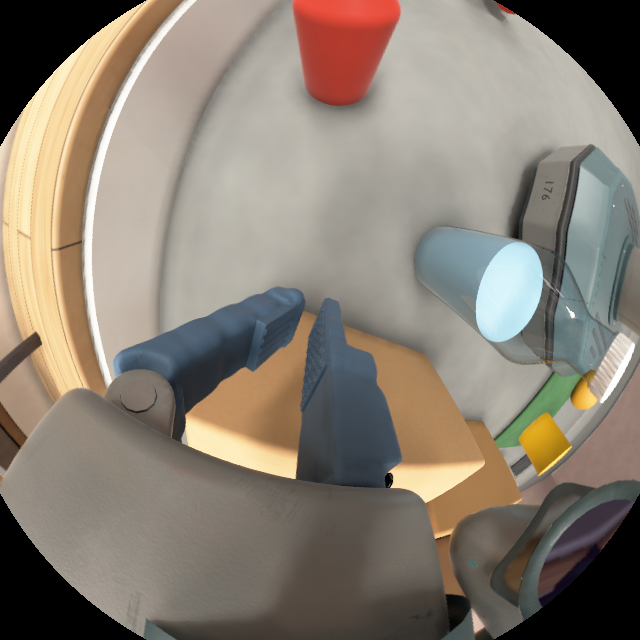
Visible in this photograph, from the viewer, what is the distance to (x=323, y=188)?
11.17 inches

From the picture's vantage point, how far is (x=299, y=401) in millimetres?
191

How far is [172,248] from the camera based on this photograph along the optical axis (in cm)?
31.9

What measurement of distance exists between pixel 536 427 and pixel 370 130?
47.10 inches

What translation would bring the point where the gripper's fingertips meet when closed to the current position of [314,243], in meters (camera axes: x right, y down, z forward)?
(-0.005, -0.115, 0.177)

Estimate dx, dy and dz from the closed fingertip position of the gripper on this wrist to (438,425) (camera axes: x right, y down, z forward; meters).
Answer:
(0.150, 0.132, 0.078)

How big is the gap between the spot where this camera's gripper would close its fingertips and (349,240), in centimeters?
21.7

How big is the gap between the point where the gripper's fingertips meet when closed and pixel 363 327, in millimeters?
254

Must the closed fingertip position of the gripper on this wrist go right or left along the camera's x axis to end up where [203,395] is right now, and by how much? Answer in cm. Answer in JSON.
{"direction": "left", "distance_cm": 4.1}

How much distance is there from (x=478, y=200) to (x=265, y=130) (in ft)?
1.22

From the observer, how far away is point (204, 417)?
13.7 cm

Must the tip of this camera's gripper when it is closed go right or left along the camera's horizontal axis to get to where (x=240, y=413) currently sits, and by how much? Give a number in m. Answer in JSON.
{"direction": "left", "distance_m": 0.060}

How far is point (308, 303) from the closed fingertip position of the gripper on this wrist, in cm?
22.3

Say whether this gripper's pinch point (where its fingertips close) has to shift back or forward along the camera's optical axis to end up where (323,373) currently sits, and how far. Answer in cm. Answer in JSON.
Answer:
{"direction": "back", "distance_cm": 6.4}

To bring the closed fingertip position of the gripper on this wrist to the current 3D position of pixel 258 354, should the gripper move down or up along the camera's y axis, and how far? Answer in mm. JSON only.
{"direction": "down", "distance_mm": 17}

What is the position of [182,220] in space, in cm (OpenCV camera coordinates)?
(-23.6, -17.1, 29.8)

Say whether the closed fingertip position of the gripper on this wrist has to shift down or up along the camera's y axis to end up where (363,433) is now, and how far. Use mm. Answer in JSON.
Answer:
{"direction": "down", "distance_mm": 31}

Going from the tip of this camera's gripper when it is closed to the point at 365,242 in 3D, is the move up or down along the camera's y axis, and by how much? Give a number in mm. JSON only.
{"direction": "up", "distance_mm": 118}

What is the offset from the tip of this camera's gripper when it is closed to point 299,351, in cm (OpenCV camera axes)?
(-2.2, 4.0, 11.5)

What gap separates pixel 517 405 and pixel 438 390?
0.62 meters
